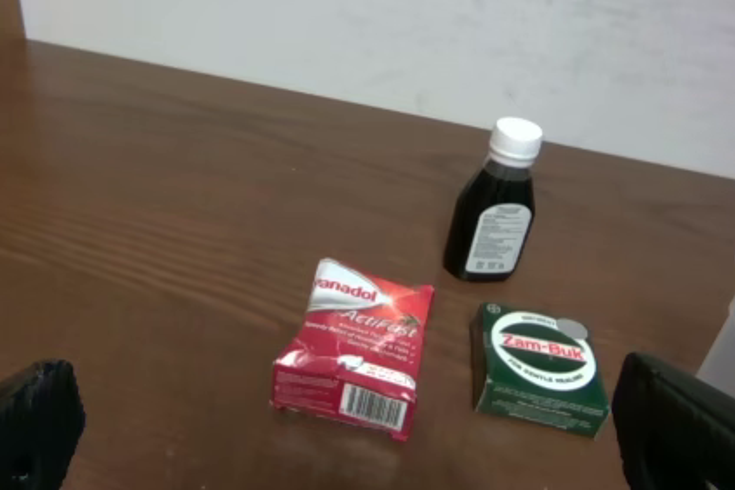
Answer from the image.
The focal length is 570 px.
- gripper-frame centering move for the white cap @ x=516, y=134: 11 centimeters to the right; 5 centimeters down.
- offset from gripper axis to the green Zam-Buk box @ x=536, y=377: 10 centimeters to the right; 14 centimeters down.
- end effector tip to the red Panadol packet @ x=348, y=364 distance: 18 centimeters.
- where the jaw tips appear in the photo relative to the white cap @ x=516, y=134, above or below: Below.
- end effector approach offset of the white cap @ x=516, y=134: 24 centimeters.
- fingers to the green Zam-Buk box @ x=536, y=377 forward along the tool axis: 14 centimeters.
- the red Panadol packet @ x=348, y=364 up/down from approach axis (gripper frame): 12 centimeters down.
